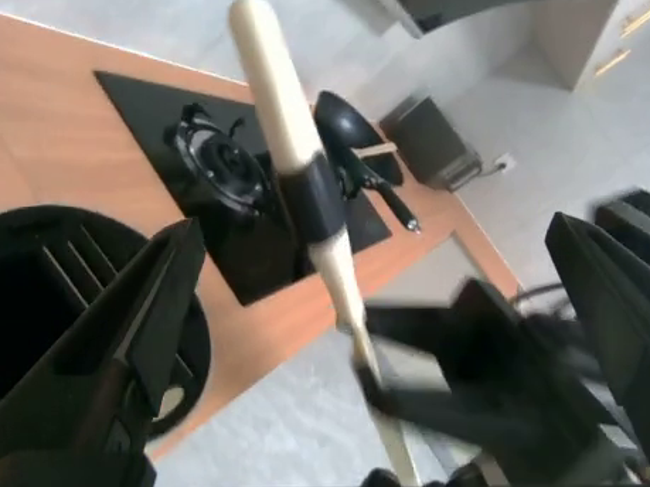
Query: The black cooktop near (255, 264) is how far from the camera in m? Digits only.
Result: 0.718
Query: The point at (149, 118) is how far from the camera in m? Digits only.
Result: 0.709
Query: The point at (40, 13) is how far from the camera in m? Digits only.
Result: 0.656
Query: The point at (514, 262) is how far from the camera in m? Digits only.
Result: 2.110
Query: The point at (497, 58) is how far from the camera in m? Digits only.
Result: 1.982
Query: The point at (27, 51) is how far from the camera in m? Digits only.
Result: 0.589
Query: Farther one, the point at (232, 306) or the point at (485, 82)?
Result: point at (485, 82)
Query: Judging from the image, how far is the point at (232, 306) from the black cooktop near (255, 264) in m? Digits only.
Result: 0.110
